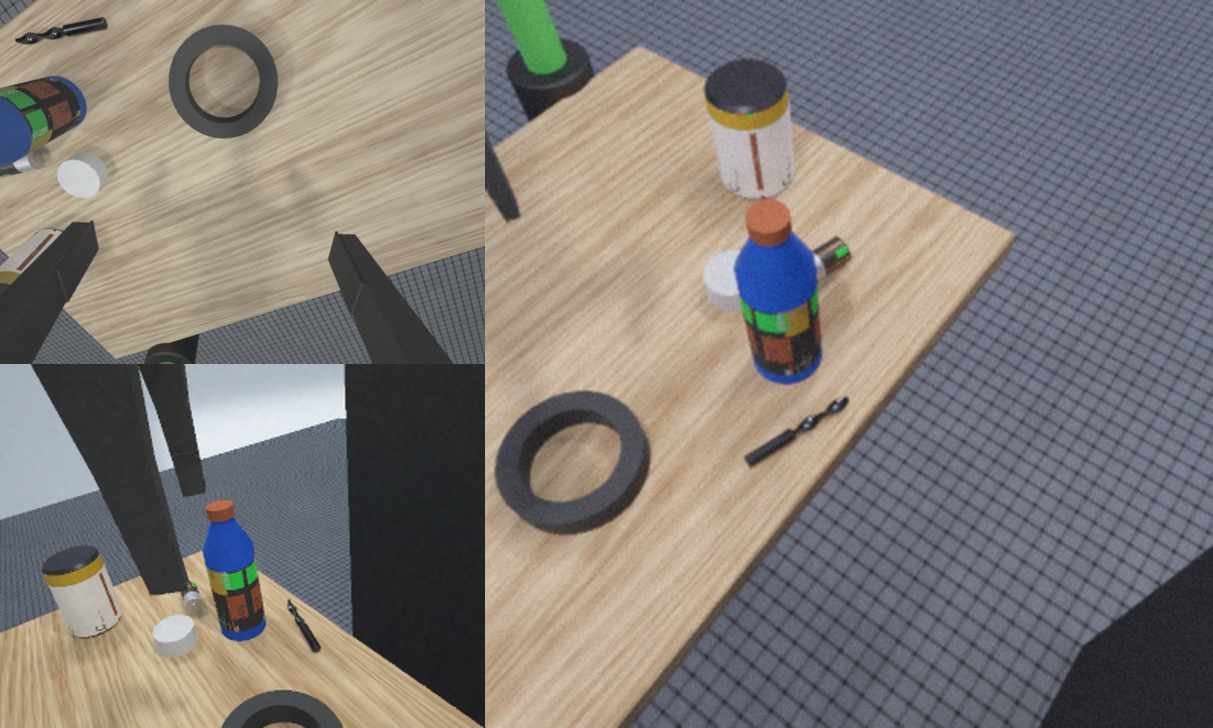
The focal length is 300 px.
Q1. How far from the camera would you say the battery at column 22, row 164 is? (in cm) Round it. Spell it out.
A1. thirty-four centimetres

Q2. Say the depth of the surface at column 421, row 88. (in cm) Round it. Spell it out.
A2. thirty-three centimetres

Q3. Kindly provide the distance between the cylinder at column 82, row 175 and the surface at column 421, row 88. (in cm) Round it. Spell it out.
A3. thirty-nine centimetres

Q4. The cylinder at column 82, row 175 is how far from the camera? (in cm) Round it. Spell it out.
A4. thirty-four centimetres

